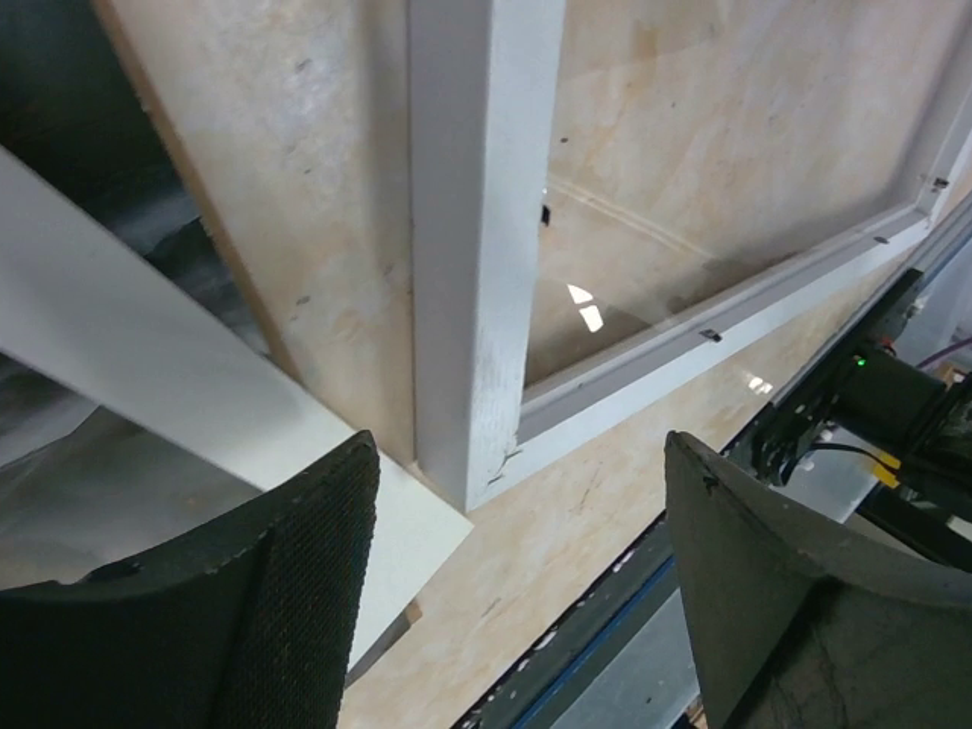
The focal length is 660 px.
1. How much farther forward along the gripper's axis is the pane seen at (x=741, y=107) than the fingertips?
Around 13.3 cm to go.
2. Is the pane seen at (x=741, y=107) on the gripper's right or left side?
For the pane seen at (x=741, y=107), it's right.
